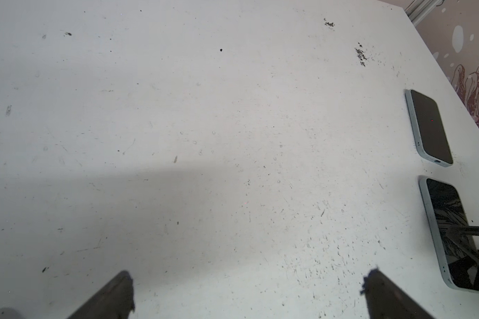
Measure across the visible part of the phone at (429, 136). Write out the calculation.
Physical size ≈ 14.9 cm
Edges: (417, 91), (437, 163)
Size in pixels = √((437 − 417)² + (163 − 91)²) = 75 px
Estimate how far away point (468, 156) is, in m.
0.47
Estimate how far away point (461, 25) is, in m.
0.61
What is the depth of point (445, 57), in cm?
64.9
